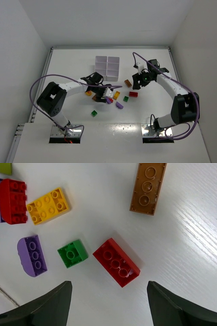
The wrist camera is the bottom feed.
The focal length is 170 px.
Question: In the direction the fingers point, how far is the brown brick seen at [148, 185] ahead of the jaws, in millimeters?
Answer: 122 millimeters

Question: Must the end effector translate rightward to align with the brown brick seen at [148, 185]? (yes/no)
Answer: Yes

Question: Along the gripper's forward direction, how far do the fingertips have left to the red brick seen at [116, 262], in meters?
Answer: 0.072 meters

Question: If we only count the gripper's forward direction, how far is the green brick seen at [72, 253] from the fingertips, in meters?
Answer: 0.095 meters

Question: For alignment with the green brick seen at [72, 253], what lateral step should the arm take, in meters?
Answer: 0.056 meters left

